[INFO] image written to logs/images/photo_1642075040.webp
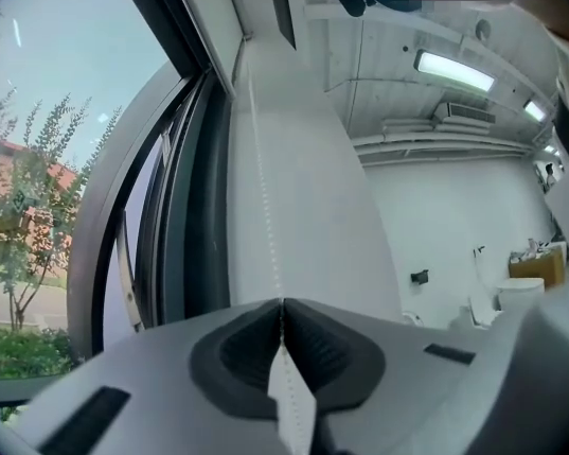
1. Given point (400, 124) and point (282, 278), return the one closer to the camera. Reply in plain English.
Point (282, 278) is closer.
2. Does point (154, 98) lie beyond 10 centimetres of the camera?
yep
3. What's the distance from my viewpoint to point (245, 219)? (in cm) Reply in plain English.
Maybe 24.0 centimetres.
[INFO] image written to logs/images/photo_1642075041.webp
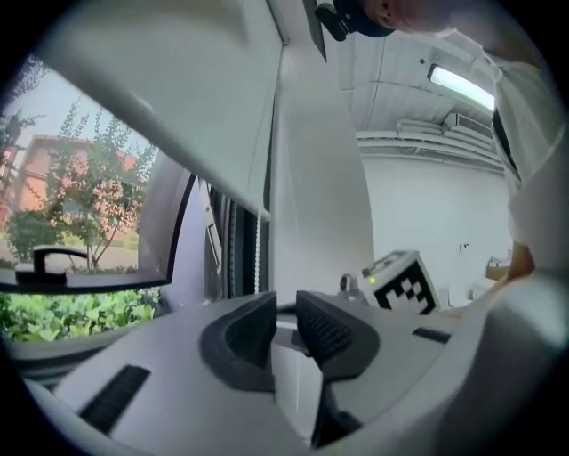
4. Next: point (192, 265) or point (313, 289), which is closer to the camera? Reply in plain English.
It looks like point (313, 289) is nearer.
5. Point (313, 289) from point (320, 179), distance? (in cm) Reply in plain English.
It's about 24.5 centimetres.
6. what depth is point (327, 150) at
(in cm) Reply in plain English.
Its depth is about 29.8 centimetres.
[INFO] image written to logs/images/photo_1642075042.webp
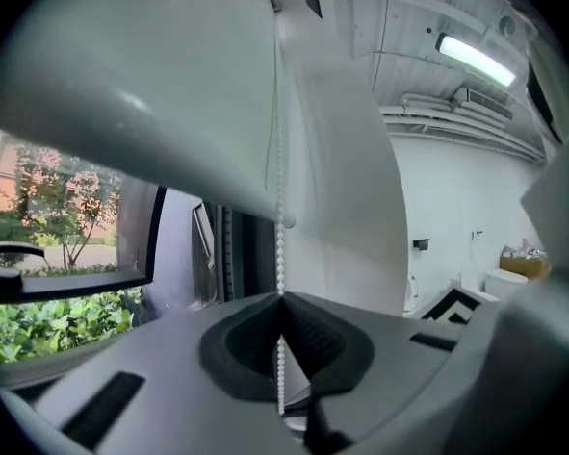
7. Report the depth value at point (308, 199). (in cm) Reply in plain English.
Depth: 24.7 centimetres.
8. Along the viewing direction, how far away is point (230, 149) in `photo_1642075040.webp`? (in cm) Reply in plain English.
28.6 centimetres.
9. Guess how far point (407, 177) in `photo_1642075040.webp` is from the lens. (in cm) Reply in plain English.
Approximately 182.7 centimetres.
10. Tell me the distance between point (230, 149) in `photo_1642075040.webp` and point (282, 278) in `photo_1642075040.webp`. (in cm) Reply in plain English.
approx 25.6 centimetres
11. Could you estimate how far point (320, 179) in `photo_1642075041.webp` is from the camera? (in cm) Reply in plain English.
Approximately 29.4 centimetres.
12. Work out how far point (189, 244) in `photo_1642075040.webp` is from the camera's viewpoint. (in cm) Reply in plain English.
Roughly 19.7 centimetres.
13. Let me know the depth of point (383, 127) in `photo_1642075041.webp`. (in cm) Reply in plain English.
Roughly 144.0 centimetres.
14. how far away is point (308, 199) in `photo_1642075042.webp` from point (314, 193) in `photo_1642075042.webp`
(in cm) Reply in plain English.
Roughly 1.5 centimetres.
